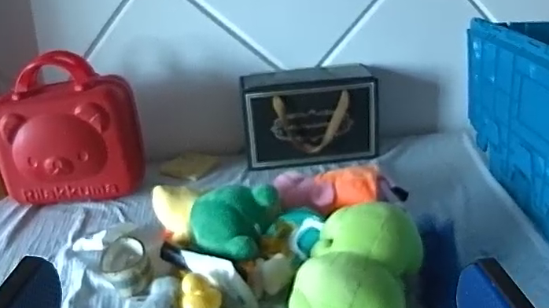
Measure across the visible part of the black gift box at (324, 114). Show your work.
Real size: about 27.8 cm
Edges: (244, 124), (378, 109)
Apparent size = sqrt((378 - 244)^2 + (124 - 109)^2) = 135 px
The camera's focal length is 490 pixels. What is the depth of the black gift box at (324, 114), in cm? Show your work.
Distance = focal length * real size / apparent size = 490 * 27.8 / 135 = 100.9 cm
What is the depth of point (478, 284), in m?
0.100
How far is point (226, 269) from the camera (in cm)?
55.8
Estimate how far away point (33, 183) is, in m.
0.887
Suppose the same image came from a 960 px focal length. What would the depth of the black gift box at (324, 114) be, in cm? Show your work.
Distance = focal length * real size / apparent size = 960 * 27.8 / 135 = 197.7 cm
